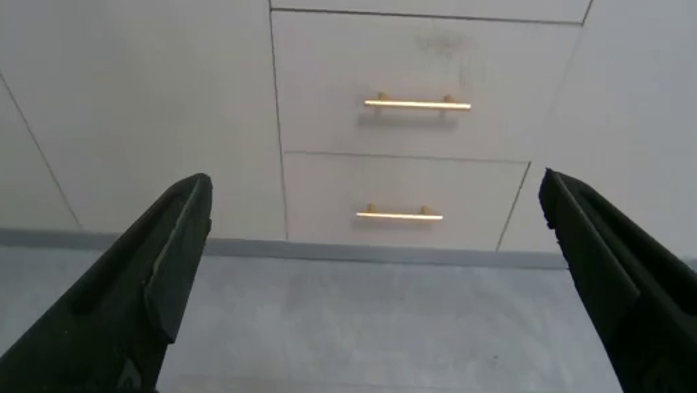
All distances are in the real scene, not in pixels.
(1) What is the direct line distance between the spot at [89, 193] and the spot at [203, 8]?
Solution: 44 cm.
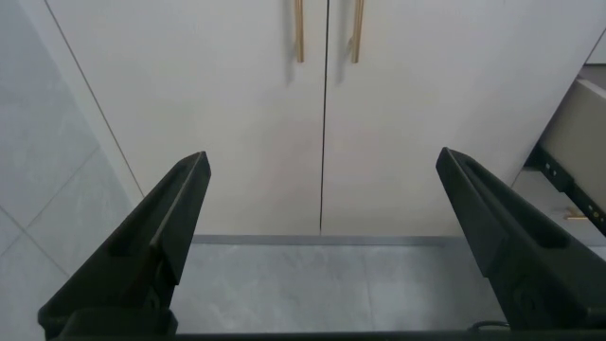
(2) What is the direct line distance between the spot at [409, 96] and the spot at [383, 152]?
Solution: 12 cm.
